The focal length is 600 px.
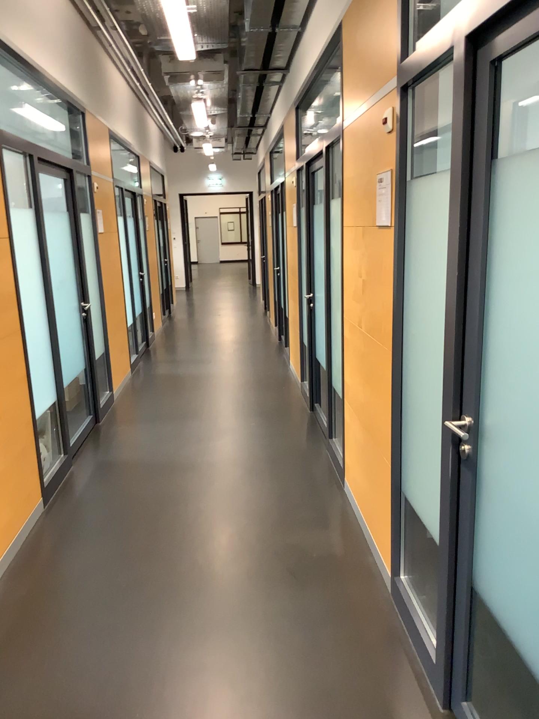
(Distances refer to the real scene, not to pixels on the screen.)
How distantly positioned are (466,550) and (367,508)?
129cm

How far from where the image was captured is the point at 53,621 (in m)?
2.51

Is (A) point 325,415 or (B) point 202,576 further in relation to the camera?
(A) point 325,415

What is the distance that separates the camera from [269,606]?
8.37 ft

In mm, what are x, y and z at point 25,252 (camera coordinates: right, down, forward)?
(-1477, -600, 3625)

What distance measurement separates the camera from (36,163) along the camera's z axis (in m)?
3.93

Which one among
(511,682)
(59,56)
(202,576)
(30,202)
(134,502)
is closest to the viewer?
(511,682)

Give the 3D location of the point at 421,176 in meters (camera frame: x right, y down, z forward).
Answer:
(0.53, -0.61, 2.07)

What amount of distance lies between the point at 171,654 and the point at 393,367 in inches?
55.6

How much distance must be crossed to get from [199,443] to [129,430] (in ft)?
2.33

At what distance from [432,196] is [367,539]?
1808 millimetres

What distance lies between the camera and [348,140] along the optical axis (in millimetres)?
2725

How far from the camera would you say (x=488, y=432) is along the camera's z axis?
5.38 feet

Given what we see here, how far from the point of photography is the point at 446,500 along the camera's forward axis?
1.81m

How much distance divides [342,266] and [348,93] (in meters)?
0.80

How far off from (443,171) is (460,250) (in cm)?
23

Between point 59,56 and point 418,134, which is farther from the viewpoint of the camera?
point 59,56

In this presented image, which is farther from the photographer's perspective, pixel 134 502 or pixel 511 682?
pixel 134 502

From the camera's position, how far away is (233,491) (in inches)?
144

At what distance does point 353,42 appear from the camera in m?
2.56

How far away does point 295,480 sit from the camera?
3785mm

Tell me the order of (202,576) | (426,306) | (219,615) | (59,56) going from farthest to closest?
1. (59,56)
2. (202,576)
3. (219,615)
4. (426,306)

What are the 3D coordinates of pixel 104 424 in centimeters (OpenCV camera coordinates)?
(-137, 61, 498)
